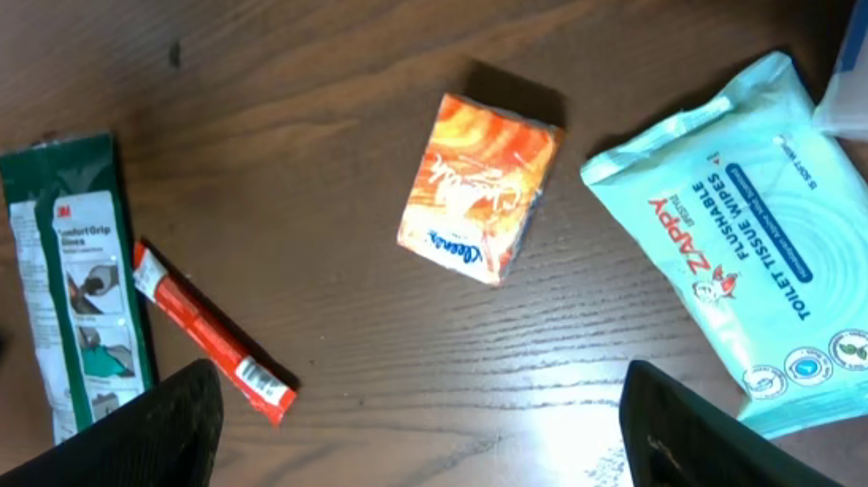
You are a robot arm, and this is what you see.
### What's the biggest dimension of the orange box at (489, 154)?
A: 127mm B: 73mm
B: 73mm

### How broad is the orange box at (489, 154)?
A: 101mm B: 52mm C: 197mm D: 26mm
B: 52mm

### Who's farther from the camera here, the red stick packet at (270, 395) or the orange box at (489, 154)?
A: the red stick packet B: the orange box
A: the red stick packet

